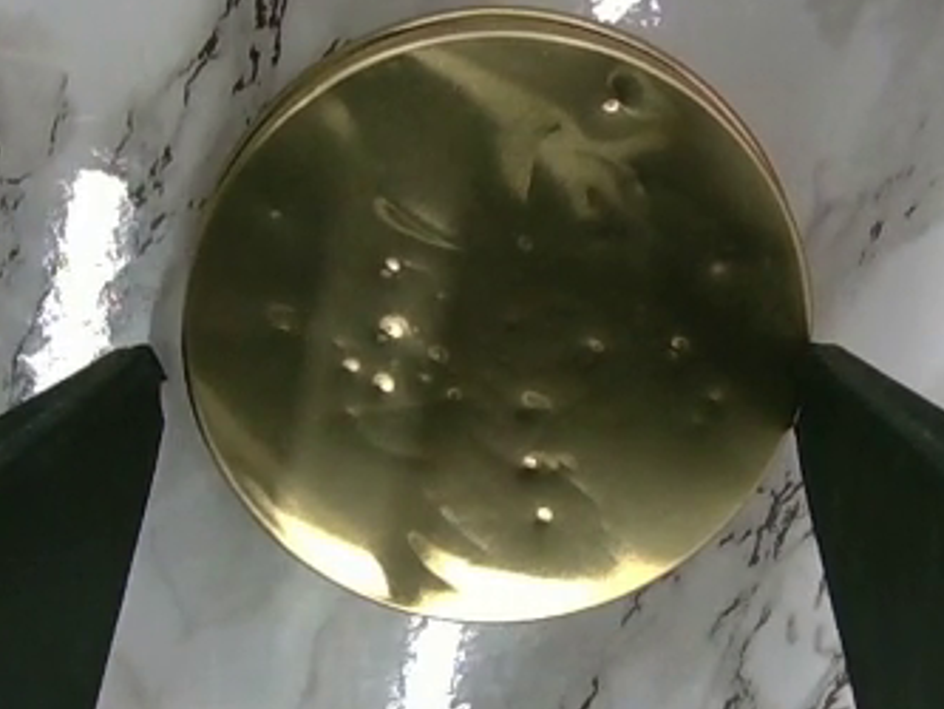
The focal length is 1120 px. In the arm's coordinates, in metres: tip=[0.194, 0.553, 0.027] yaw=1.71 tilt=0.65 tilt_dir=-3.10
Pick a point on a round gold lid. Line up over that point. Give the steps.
Round gold lid: pixel (497, 299)
Going straight down, the gripper lands at: (475, 372)
Gap right in the picture ≈ 0.002 m
Gap up in the picture ≈ 0.010 m
Picture right, in the arm's axes = (cos(yaw), sin(yaw)) = (cos(1.71), sin(1.71)) = (-0.139, 0.990)
Picture up, in the arm's axes = (-sin(yaw), cos(yaw)) = (-0.990, -0.139)
Move = gap right * picture right + gap up * picture up = 0.002 * (-0.139, 0.990) + 0.010 * (-0.990, -0.139) = (-0.010, 0.001) m
New position = tip + move = (0.194, 0.553) + (-0.010, 0.001) = (0.184, 0.554) m
Length of the move = sqrt((-0.010)^2 + 0.001^2) = 0.010 m
Lined up before the move (within 0.02 m)? 0.010 < 0.02, so yes
